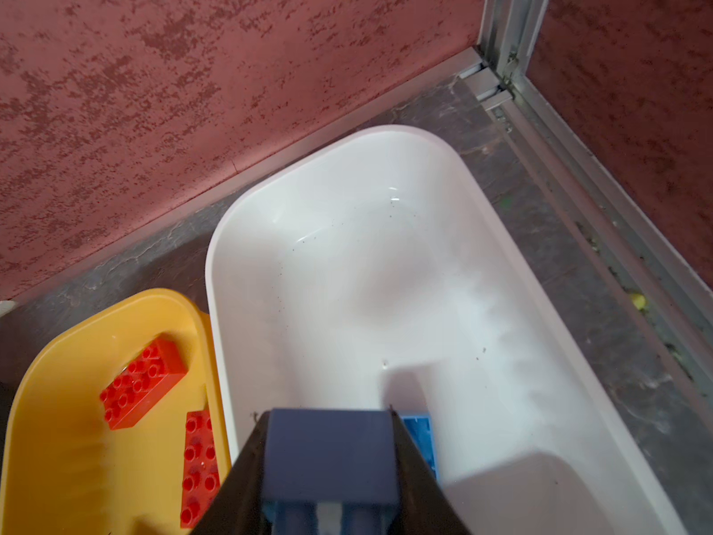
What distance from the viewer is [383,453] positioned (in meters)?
0.07

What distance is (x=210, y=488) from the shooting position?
186 mm

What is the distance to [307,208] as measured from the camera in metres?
0.22

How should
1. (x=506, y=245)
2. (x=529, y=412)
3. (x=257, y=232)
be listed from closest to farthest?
(x=506, y=245), (x=529, y=412), (x=257, y=232)

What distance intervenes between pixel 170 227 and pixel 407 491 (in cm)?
30.8

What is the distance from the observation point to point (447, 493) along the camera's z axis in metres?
0.18

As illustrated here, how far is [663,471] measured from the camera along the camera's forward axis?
169 millimetres

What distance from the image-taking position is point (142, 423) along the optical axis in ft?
0.75

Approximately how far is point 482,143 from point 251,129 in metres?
0.20

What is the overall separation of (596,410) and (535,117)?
0.859 feet

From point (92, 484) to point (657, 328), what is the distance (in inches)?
15.85

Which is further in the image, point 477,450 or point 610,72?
point 610,72

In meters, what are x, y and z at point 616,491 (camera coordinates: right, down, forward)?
(0.100, 0.082, 0.133)

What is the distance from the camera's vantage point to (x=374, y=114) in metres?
0.29

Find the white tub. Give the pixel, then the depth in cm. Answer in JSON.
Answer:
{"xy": [362, 277], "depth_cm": 22.5}

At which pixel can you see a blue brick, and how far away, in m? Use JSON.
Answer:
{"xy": [328, 449], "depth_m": 0.070}

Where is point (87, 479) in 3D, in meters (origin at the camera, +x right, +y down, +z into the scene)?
(-0.204, 0.150, 0.209)

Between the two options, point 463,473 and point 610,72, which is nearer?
point 463,473

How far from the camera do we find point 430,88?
0.862ft
